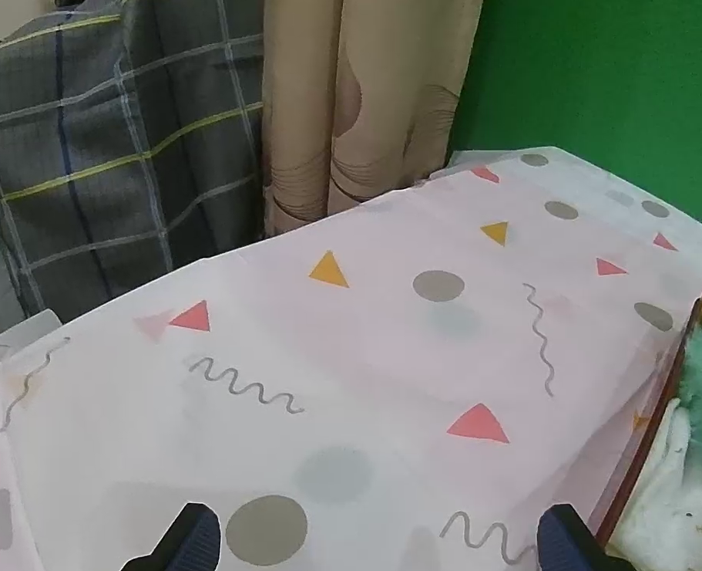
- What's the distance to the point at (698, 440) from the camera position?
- 15.2 centimetres.
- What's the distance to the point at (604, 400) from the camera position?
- 21.9 centimetres.
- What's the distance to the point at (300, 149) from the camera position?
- 45.8 centimetres.
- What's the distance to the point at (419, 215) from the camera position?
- 36.6 centimetres.
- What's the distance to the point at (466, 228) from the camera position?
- 35.4 centimetres.
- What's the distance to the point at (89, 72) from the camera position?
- 49.4 centimetres.
